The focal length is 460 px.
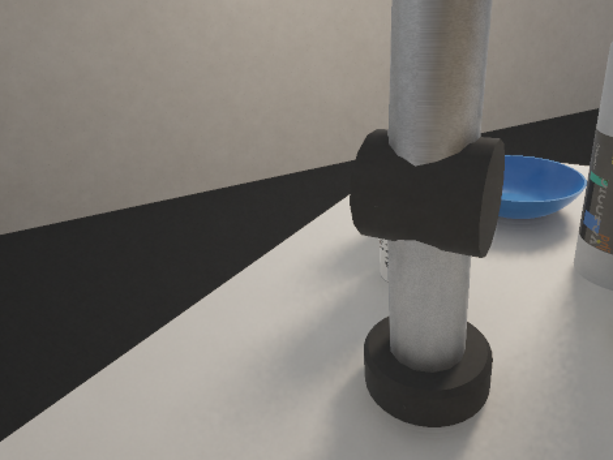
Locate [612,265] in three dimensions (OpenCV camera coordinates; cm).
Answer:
(30.3, 3.5, 43.4)

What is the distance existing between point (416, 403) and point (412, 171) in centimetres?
16.5

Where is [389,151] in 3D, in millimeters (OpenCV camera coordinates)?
(52, -49, 280)

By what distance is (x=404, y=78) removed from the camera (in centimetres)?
25.6

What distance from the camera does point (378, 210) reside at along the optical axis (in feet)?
0.93

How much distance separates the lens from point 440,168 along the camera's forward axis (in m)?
0.26

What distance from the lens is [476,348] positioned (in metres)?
0.35

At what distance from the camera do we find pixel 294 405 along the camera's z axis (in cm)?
36.7

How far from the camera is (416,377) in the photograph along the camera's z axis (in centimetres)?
33.1

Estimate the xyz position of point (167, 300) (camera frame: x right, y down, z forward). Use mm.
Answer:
(-539, 273, 1881)

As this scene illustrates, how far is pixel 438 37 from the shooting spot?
0.779 ft

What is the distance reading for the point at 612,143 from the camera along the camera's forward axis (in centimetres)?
39.6

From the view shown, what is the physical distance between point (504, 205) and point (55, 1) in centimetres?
245.8

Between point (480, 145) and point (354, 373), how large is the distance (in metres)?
0.22

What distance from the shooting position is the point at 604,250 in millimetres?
435
